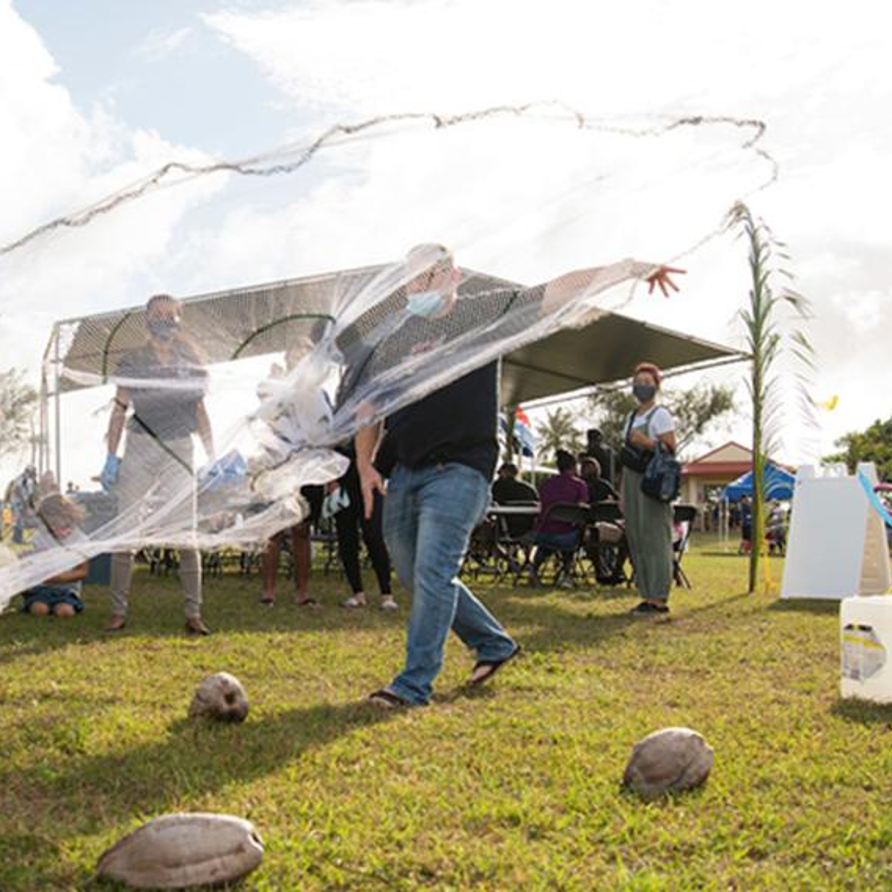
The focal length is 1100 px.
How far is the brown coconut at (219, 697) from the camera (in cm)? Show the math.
Endpoints: (189, 705), (250, 705)
Physical span ≈ 23.2 cm
Apparent span = 250 − 189 = 61 px
Depth = focal length × physical span / apparent span = 1100 × 23.2 / 61 = 418.4 cm
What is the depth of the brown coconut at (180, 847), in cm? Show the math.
Endpoints: (99, 858), (264, 849)
Physical span ≈ 37.8 cm
Apparent span = √((264 − 99)² + (858 − 849)²) = 165 px
Depth = focal length × physical span / apparent span = 1100 × 37.8 / 165 = 252.0 cm
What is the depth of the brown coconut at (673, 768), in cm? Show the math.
Endpoints: (625, 763), (713, 763)
Physical span ≈ 26.9 cm
Apparent span = 713 − 625 = 88 px
Depth = focal length × physical span / apparent span = 1100 × 26.9 / 88 = 336.2 cm
